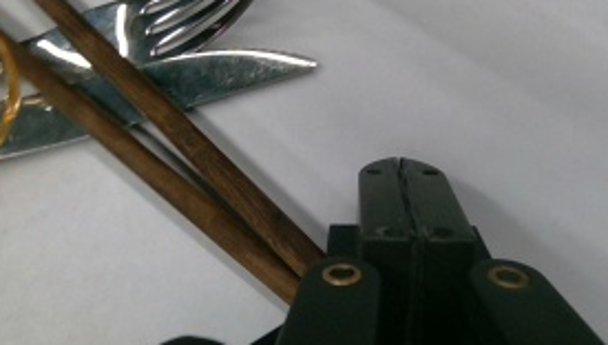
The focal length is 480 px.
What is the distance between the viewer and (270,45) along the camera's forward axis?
128 millimetres

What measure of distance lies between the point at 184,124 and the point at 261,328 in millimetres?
51

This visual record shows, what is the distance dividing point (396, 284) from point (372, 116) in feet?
0.187

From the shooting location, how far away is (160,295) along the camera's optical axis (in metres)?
0.113

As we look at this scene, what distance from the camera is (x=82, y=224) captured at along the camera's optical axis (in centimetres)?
11.9

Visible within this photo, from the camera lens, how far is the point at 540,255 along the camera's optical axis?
10.8 cm

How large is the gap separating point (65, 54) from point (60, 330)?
0.067m

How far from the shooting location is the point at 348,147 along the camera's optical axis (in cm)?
11.9

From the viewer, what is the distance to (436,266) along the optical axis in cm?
7.2

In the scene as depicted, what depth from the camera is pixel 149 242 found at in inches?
4.59

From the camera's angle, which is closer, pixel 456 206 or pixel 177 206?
pixel 456 206

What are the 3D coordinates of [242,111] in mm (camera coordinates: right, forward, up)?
(-15, 124, 15)

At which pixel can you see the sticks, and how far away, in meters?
(169, 120), 0.120 meters

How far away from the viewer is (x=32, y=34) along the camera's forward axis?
0.430ft

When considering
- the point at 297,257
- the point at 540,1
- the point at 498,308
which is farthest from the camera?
the point at 540,1

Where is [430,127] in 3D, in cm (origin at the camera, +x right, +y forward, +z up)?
(3.2, 11.9, 1.1)

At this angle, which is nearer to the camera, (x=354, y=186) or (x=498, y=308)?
(x=498, y=308)

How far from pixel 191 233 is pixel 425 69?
0.072 m
